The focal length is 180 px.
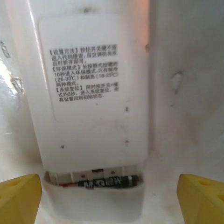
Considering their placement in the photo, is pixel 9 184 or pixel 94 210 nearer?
pixel 9 184

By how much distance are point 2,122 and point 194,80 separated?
104 mm

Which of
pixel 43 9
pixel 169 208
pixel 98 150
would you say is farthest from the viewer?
pixel 169 208

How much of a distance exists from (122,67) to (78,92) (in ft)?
0.068

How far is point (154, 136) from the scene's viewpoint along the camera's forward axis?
0.356 ft

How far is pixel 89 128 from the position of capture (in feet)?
0.267

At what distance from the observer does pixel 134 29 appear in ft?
0.236

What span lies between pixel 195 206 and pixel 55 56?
83 mm

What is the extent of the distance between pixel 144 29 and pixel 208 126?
0.237ft

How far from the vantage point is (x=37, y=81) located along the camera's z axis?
71mm

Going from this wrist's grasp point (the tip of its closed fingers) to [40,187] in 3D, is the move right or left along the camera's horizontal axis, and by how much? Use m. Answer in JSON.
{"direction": "left", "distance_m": 0.035}

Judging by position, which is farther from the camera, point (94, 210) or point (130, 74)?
point (94, 210)

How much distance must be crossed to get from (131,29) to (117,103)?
0.030 m

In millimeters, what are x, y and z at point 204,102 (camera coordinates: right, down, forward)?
(53, -5, 105)

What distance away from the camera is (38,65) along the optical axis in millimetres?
69

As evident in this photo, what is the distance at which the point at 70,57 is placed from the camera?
70 mm

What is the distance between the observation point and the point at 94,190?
0.307ft

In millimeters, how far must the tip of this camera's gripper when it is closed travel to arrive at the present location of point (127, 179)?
10

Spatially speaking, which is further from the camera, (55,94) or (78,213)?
(78,213)

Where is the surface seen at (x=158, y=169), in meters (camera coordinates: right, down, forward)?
(0.030, 0.037, 0.118)

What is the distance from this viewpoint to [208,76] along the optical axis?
100 mm

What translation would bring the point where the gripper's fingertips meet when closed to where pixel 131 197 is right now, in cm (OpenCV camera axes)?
(1.1, 0.9, 0.5)

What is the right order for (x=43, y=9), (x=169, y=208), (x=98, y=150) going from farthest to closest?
(x=169, y=208) > (x=98, y=150) > (x=43, y=9)

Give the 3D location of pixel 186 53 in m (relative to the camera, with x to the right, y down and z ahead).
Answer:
(0.038, -0.030, 0.094)

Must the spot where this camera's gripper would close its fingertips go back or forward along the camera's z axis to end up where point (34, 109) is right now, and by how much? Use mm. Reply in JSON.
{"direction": "back", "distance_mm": 18}

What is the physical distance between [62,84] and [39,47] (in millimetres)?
16

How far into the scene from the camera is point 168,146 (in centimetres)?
11.2
